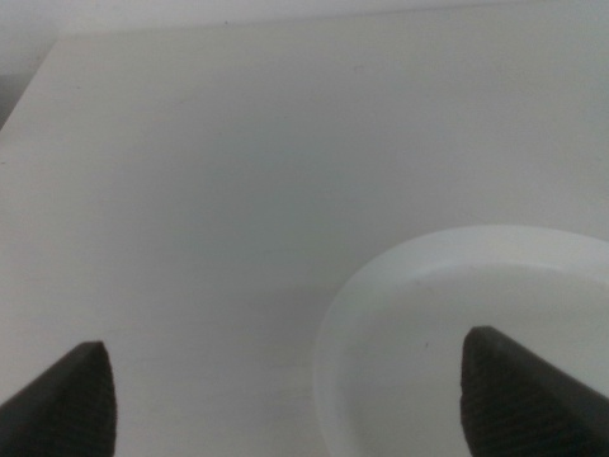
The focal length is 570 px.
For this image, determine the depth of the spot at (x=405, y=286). 0.298 m.
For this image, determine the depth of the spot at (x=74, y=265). 0.322 m.
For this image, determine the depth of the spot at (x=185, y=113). 0.450 m.
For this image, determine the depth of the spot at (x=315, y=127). 0.429 m.
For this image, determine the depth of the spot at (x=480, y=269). 0.305 m.
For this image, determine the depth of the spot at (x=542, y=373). 0.096 m.
